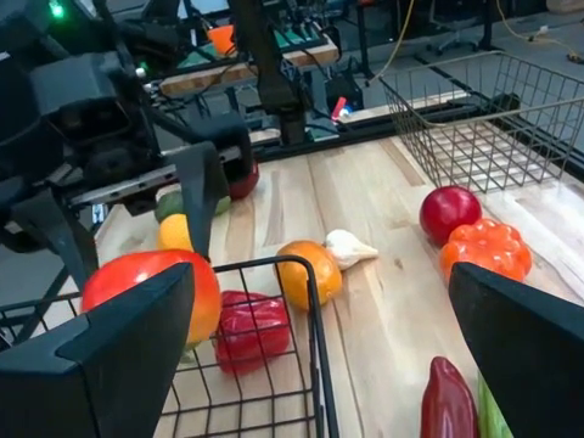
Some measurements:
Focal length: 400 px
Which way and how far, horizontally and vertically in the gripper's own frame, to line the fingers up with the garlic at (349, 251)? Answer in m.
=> right: 0.051 m / down: 0.138 m
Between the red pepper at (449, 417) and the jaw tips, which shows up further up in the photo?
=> the jaw tips
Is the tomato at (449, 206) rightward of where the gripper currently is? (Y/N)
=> Y
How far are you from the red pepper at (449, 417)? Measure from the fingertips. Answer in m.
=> approximately 0.217 m
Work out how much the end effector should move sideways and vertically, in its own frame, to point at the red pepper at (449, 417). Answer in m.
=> right: 0.094 m / down: 0.166 m
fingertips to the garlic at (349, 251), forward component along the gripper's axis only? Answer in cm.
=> approximately 30.6 cm
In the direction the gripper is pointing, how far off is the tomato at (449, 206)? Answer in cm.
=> approximately 32.1 cm
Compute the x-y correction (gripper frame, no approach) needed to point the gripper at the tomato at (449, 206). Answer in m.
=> right: 0.162 m / down: 0.090 m
